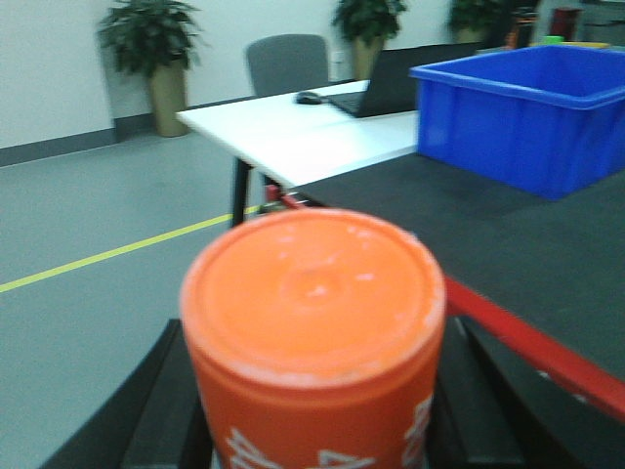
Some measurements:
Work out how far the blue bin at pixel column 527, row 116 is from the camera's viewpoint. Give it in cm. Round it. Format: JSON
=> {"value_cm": 85}
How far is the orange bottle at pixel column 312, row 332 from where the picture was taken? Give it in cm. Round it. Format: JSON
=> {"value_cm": 8}
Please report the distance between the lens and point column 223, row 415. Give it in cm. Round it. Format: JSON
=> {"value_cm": 8}
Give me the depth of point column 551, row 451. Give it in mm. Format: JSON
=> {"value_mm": 70}
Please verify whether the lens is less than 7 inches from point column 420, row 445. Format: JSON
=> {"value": true}
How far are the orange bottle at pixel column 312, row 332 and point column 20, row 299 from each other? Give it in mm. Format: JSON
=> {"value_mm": 2115}
